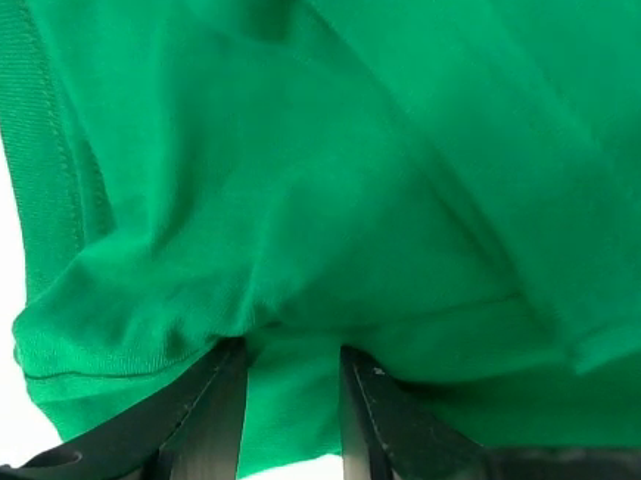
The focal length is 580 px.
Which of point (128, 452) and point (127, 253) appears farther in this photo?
point (127, 253)

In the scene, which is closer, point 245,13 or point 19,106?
point 245,13

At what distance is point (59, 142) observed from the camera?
0.484ft

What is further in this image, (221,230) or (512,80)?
(221,230)

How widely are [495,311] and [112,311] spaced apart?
94mm

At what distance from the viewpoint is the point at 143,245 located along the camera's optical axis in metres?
0.140

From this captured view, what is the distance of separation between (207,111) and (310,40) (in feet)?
0.088

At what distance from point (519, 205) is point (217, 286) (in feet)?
0.230

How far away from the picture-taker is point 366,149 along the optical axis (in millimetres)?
121

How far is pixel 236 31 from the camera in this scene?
4.83 inches

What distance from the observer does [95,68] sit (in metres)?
0.136

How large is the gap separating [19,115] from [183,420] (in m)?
0.101

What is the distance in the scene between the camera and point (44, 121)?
0.482ft

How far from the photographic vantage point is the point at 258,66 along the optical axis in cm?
12.5

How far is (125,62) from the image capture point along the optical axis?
0.132m

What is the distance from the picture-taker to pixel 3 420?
0.225m

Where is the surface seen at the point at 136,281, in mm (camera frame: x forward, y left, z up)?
(144, 46, -11)

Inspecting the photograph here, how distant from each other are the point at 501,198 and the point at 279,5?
6.0 cm

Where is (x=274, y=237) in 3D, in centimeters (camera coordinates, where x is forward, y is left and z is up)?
(12.9, 1.0, 0.0)

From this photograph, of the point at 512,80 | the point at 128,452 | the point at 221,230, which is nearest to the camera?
the point at 128,452

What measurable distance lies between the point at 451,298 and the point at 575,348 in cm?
2.7

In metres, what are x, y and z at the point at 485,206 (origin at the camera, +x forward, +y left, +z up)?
(0.118, -0.033, 0.007)

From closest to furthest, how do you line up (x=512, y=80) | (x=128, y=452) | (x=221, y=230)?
(x=128, y=452) → (x=512, y=80) → (x=221, y=230)
